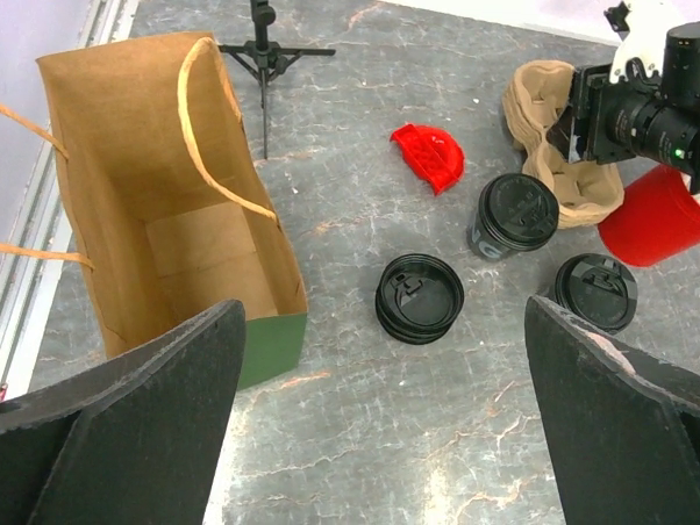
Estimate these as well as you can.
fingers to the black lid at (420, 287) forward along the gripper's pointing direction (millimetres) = 238
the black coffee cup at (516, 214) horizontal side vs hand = right
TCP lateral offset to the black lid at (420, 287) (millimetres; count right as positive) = 38
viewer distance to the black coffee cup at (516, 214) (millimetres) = 534
